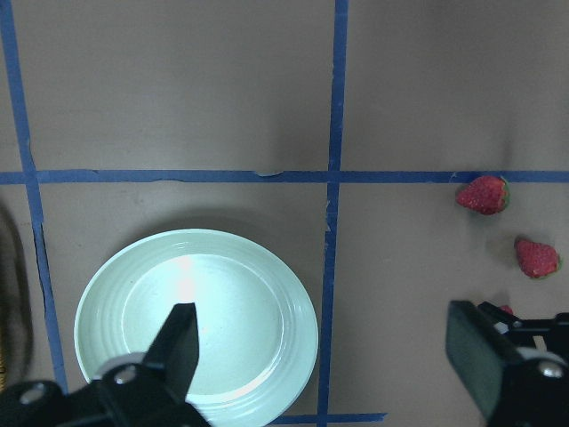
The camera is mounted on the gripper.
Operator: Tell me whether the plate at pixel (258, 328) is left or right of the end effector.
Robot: Easy: left.
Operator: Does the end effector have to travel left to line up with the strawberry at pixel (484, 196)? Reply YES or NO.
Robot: NO
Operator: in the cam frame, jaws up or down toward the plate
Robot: Down, toward the plate.
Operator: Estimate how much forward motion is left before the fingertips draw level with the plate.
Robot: About 185 millimeters, forward only.
